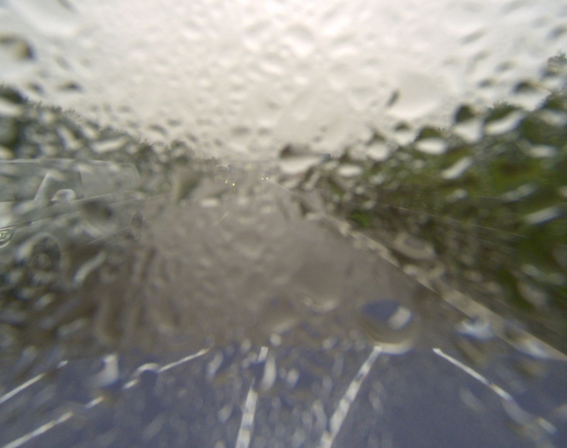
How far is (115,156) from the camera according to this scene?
41676 mm

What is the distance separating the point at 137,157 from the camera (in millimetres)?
47961

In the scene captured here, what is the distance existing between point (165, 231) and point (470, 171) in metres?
8.02

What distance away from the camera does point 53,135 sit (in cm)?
2804

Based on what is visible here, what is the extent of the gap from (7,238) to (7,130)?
99.0ft

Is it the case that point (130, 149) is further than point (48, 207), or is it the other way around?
point (130, 149)

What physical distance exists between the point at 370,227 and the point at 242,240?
371 centimetres

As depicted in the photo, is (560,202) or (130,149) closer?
(560,202)

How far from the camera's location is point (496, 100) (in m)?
47.6

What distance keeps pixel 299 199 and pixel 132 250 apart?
1488cm

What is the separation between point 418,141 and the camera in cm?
6718

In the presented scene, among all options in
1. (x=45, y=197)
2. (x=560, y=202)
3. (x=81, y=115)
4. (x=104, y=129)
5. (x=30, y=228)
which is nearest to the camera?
(x=30, y=228)

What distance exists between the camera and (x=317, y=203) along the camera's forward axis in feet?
62.3

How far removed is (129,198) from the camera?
7.36 metres

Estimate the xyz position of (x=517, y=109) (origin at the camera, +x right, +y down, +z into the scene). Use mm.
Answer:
(29656, -14690, 42910)

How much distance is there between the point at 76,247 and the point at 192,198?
10.2m

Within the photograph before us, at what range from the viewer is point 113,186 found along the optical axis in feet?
21.8

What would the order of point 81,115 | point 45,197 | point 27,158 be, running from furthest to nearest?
1. point 81,115
2. point 27,158
3. point 45,197

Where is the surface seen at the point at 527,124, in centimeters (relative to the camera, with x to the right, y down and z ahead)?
(2798, -1171, 3927)

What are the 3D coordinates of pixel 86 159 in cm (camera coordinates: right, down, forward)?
(-2348, -769, 3785)

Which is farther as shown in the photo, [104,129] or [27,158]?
[104,129]

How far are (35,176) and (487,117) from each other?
176 feet

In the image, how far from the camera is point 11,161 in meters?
25.4
